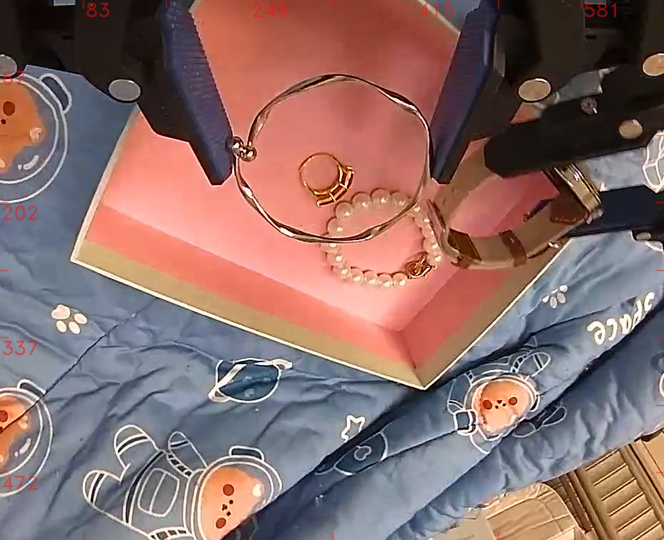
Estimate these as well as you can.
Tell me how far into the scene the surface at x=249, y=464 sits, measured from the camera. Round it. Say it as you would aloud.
twenty-four centimetres
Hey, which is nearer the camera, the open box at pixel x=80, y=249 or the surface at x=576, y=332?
the open box at pixel x=80, y=249
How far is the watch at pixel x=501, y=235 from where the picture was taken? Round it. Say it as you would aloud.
seventeen centimetres
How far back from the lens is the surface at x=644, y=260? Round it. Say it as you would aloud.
twenty-six centimetres
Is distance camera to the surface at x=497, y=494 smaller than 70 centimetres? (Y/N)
Y
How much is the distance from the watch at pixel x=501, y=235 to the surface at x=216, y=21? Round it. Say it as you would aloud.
fifteen centimetres
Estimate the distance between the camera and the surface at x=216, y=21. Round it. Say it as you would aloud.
sixteen centimetres
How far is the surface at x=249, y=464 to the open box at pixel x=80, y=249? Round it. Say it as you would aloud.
sixteen centimetres
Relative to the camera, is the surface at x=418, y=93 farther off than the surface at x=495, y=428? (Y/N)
N
